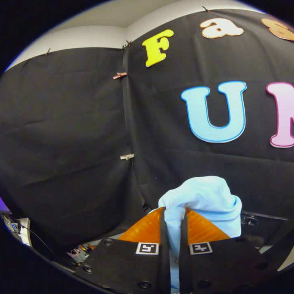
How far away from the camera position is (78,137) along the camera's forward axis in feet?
2.560

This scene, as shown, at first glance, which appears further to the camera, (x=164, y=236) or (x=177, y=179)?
(x=177, y=179)

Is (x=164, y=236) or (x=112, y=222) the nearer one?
(x=164, y=236)

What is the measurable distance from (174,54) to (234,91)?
455mm

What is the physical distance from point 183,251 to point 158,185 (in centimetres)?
95.3

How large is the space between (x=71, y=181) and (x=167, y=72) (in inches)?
38.25

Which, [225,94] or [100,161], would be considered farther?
[100,161]

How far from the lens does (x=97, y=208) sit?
861mm

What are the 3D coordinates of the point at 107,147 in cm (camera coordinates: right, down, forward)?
(-27.6, 0.3, 90.5)

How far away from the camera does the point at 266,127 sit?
0.373 m

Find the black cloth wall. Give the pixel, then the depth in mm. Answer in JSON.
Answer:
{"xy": [65, 134], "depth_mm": 727}

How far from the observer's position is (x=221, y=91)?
48.8 cm

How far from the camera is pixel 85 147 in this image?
809 millimetres

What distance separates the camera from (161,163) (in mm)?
875

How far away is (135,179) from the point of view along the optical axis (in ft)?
3.450

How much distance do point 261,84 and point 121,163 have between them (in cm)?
100.2

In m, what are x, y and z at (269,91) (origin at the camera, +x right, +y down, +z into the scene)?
(0.461, -0.271, 0.317)

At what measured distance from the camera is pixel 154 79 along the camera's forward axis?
2.518ft
